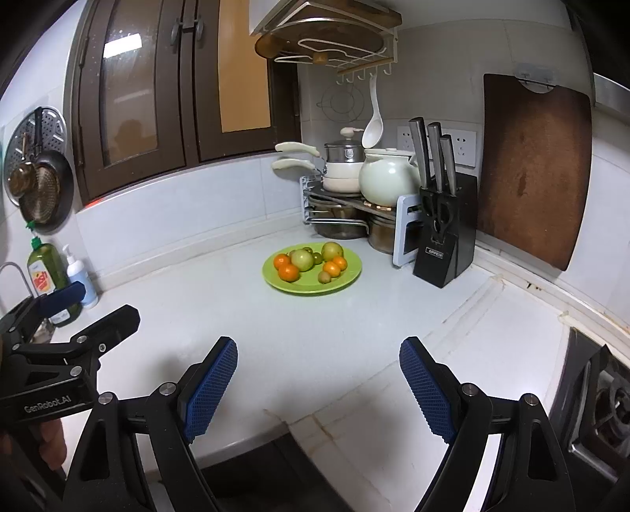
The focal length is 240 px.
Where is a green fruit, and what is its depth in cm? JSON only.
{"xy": [302, 260], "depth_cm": 52.1}
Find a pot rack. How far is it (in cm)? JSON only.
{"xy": [351, 68], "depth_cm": 52.7}
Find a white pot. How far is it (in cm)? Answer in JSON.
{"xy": [388, 177], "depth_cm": 47.2}
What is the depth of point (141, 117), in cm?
45.6
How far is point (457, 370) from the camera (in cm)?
28.7
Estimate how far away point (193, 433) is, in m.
0.061
